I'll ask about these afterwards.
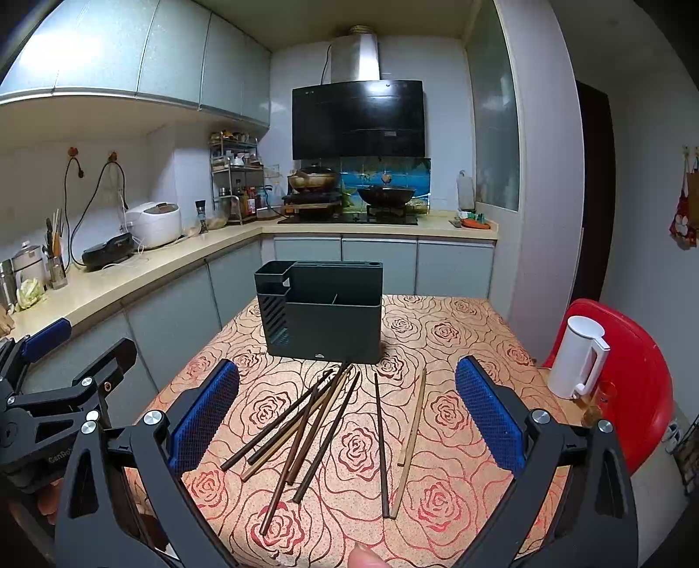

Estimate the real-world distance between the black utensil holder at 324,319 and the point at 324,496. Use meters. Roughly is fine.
0.3 m.
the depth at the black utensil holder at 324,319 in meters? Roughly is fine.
0.4 m.
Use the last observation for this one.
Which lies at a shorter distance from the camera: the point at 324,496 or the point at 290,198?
The point at 324,496.
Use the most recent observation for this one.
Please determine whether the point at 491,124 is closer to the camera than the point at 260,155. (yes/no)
Yes.
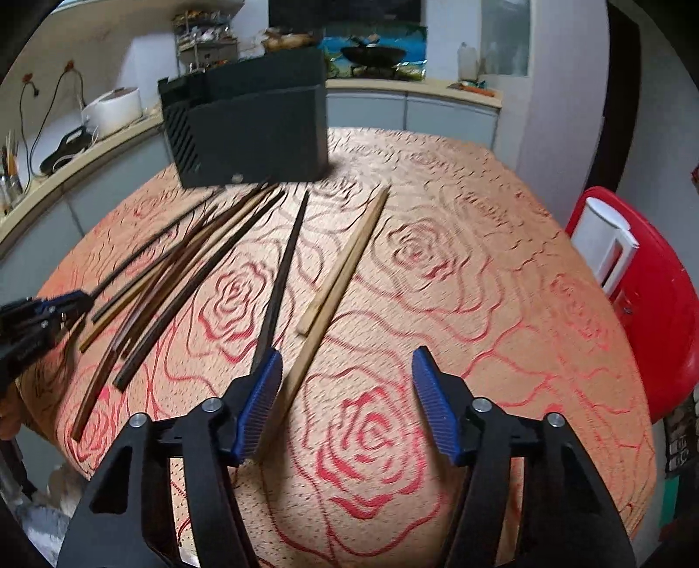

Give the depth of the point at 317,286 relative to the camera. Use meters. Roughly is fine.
0.2 m.
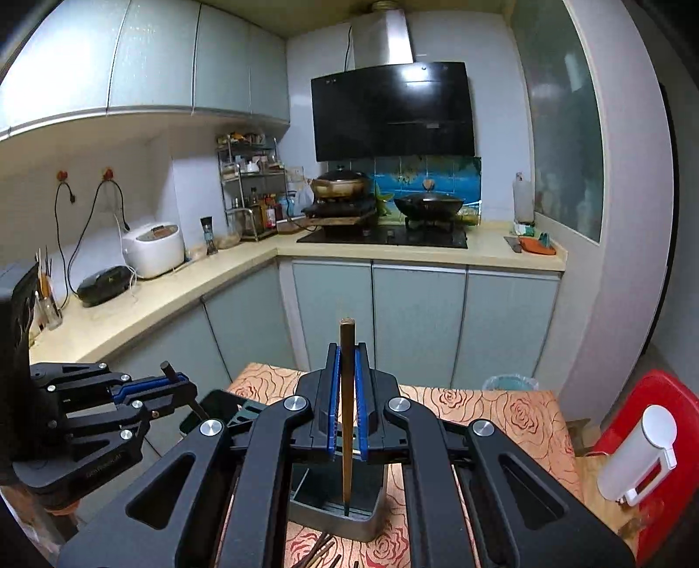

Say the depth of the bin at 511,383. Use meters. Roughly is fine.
0.9 m.
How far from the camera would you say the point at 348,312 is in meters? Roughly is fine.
1.2 m.
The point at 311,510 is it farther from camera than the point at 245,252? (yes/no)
No.
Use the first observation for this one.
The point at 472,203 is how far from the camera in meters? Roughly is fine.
1.5 m.
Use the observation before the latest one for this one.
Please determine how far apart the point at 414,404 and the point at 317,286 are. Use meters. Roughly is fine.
0.1 m.
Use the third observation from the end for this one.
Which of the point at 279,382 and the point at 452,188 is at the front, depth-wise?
The point at 279,382.
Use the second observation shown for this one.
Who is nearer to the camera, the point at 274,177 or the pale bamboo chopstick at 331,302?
The pale bamboo chopstick at 331,302.
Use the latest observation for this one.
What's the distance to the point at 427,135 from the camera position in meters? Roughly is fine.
1.1 m.
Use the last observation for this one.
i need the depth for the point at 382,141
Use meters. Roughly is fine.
1.2 m.
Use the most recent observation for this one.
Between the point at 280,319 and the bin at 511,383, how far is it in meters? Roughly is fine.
1.1 m.
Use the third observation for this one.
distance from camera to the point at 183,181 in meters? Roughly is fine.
1.0 m.
